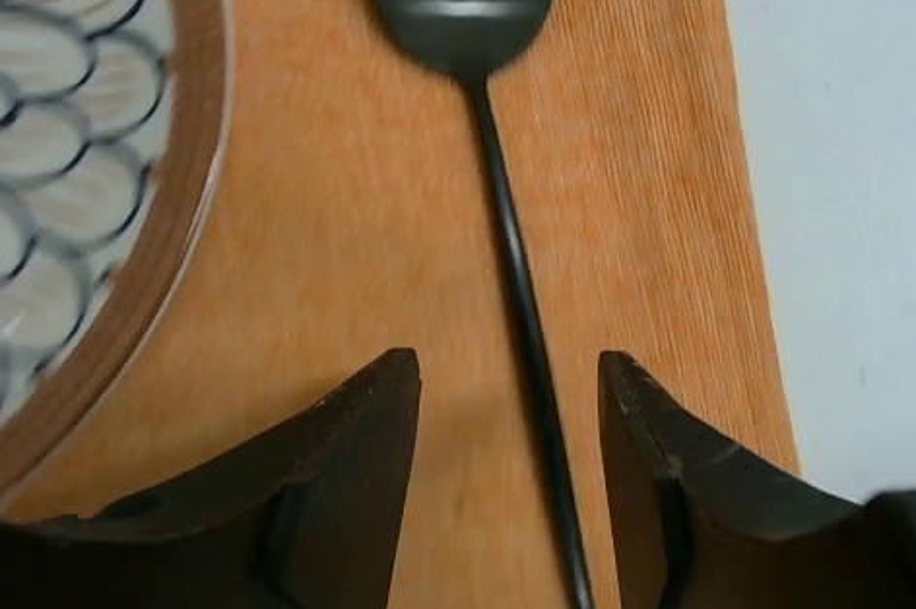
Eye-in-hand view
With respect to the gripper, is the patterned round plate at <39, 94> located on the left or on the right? left
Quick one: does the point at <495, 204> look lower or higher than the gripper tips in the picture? higher
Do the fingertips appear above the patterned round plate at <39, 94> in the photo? no
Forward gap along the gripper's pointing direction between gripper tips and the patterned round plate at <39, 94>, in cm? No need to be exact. 4
